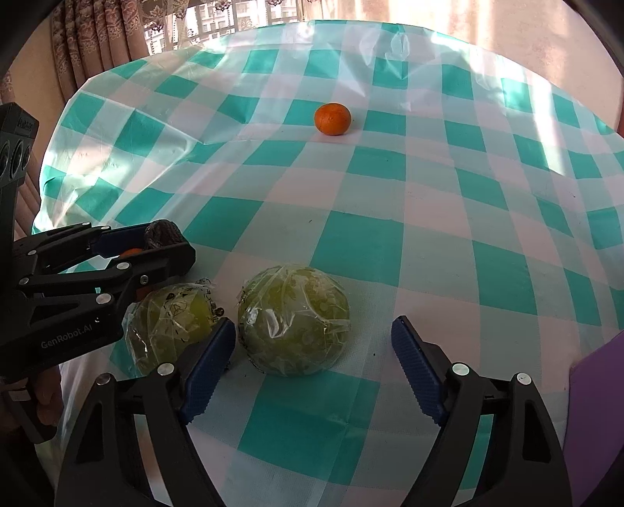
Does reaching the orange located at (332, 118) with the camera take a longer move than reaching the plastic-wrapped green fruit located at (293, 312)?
yes
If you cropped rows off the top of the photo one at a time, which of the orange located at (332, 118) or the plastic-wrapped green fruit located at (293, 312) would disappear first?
the orange
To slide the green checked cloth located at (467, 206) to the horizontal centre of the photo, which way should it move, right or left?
left
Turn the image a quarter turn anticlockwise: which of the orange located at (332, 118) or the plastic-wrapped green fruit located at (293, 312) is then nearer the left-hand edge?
the orange
